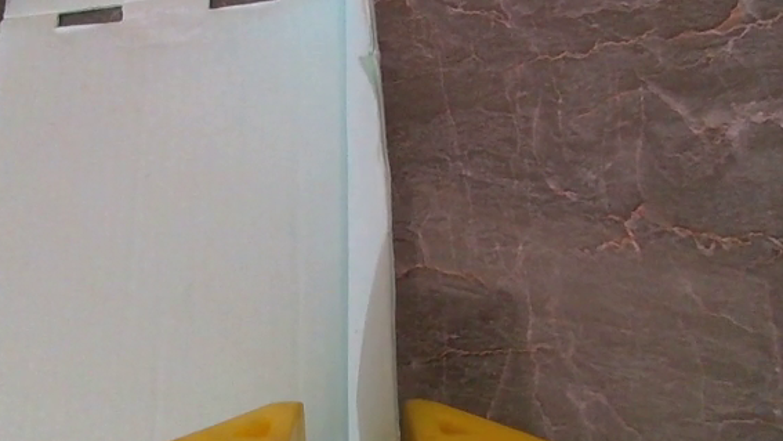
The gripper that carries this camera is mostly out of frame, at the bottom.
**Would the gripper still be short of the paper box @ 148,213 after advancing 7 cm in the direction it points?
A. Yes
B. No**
B

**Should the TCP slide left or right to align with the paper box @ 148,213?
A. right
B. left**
B

